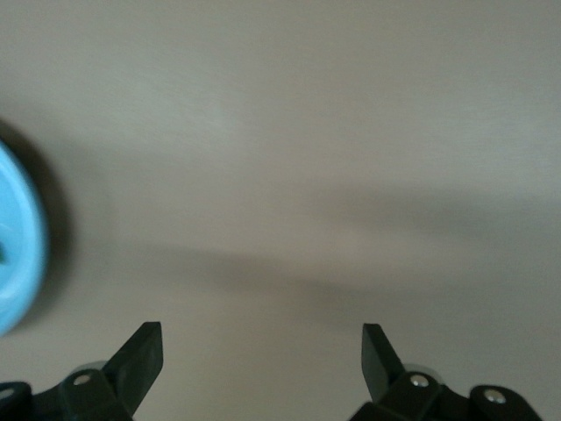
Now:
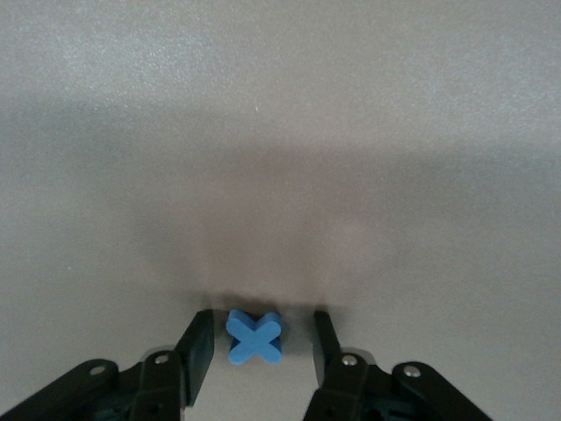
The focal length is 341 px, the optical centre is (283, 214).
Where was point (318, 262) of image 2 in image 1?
[457, 358]
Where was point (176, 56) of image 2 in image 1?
[396, 258]
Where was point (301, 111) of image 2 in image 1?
[455, 285]
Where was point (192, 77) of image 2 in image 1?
[402, 267]
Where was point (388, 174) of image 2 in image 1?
[497, 316]
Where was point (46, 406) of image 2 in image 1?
on the gripper
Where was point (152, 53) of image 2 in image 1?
[383, 256]
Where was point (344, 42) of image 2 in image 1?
[479, 256]
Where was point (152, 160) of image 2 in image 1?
[374, 304]
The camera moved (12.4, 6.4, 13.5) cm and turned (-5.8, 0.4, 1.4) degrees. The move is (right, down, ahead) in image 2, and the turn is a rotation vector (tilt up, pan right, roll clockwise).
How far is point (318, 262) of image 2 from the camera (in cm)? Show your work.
In image 1: (457, 358)
Lens distortion: small
With the camera's turn undone = (457, 358) rotated by (5.8, -0.4, -1.4) degrees = (451, 314)
Disparity in x = 451 - 318 = 133 px
Pixels from centre = 451 - 283 = 168 px
Depth = (focal length * move right - pixels from centre * move ahead) / disparity = (341 * 12.4 - 168 * 13.5) / 133 = (4228.4 - 2268) / 133 = 1960.4 / 133 = 14.7 cm
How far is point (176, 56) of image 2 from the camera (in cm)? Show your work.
In image 1: (396, 258)
Lens distortion: small
With the camera's turn undone = (396, 258) rotated by (5.8, -0.4, -1.4) degrees = (393, 220)
Disparity in x = 393 - 176 = 217 px
Pixels from centre = 393 - 283 = 110 px
Depth = (focal length * move right - pixels from centre * move ahead) / disparity = (341 * 12.4 - 110 * 13.5) / 217 = (4228.4 - 1485) / 217 = 2743.4 / 217 = 12.6 cm
